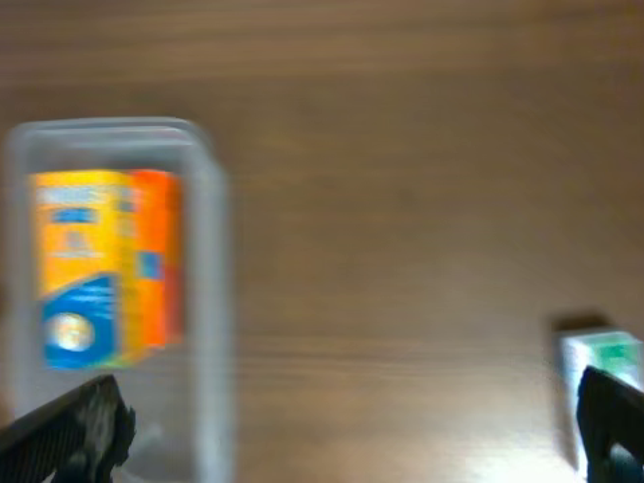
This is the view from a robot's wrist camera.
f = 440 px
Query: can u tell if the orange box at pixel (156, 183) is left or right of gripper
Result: left
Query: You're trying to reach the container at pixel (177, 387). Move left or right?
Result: left
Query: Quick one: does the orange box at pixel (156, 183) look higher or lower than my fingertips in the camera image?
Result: higher
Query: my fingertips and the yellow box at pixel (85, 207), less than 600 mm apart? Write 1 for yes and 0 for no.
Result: 1
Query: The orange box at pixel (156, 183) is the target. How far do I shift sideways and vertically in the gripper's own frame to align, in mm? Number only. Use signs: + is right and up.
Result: (-144, -32)
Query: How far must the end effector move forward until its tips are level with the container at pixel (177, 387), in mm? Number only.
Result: 230
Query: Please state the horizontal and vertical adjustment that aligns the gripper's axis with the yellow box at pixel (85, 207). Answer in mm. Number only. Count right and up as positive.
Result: (-179, -36)
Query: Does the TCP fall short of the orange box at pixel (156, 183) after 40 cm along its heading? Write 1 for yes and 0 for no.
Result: 0
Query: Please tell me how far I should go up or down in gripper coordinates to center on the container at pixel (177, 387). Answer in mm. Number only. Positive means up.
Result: -214
